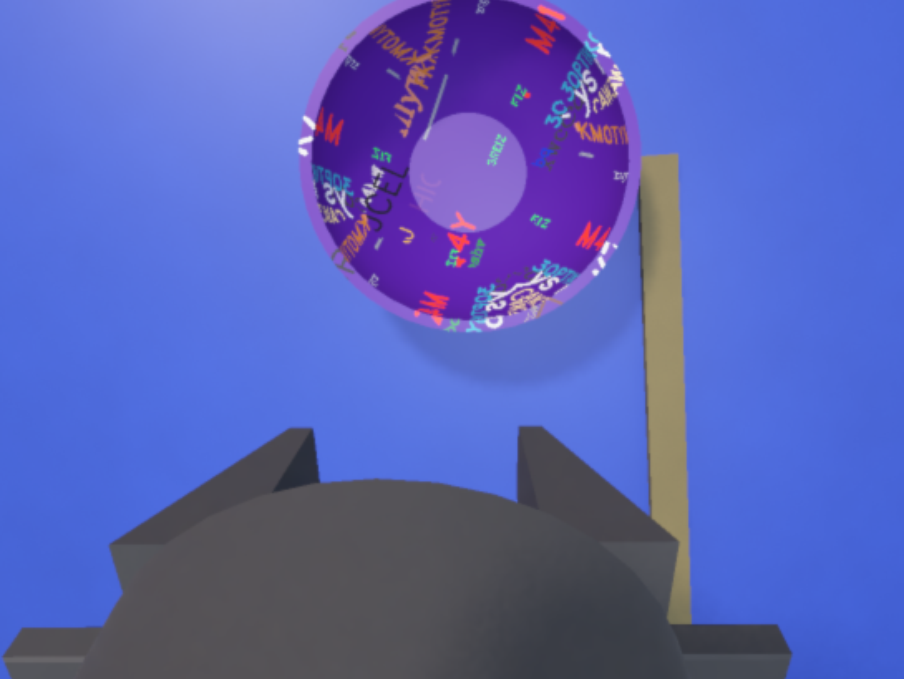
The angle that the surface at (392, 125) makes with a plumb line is 44 degrees.
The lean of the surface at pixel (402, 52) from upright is 31 degrees.
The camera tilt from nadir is 9 degrees.
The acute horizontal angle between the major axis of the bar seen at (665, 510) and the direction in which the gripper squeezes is 86 degrees.
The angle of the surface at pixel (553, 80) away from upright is 35 degrees.
